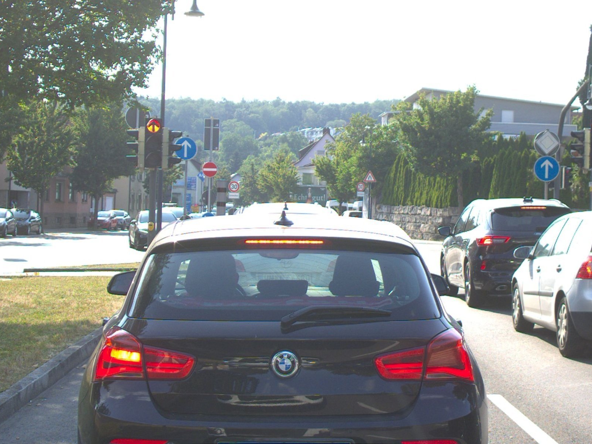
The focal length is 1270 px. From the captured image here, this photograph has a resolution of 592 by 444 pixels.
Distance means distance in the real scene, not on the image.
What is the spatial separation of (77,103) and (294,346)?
44.6 ft

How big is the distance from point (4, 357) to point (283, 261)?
264 inches

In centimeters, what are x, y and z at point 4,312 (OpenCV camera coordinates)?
(-370, 115, 1608)

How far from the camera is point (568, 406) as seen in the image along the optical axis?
9.74 m

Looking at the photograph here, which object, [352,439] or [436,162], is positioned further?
[436,162]

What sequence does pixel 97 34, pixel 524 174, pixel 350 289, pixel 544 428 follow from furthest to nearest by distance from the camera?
pixel 524 174 → pixel 97 34 → pixel 544 428 → pixel 350 289

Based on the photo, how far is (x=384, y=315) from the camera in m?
5.32

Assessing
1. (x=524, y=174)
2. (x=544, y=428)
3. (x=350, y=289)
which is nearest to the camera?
(x=350, y=289)

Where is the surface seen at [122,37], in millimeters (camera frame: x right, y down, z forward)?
(-2175, -2294, 15857)

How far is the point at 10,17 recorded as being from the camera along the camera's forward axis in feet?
48.9

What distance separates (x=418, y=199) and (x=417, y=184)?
0.98m

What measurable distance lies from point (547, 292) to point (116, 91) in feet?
21.4

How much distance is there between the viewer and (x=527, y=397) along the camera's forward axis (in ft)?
32.9

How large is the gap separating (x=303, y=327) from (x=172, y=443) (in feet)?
2.20

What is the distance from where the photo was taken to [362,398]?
4.87 metres

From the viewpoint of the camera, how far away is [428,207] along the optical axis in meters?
71.6

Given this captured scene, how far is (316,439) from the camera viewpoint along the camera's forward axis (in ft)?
15.5

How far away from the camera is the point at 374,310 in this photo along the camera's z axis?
5333 mm

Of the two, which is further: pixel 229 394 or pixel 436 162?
pixel 436 162

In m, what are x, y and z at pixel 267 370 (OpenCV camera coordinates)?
(-0.11, 0.56, 4.87)

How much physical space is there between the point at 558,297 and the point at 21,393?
6233mm

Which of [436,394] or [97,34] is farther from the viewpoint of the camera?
[97,34]

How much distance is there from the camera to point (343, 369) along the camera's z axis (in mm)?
4887
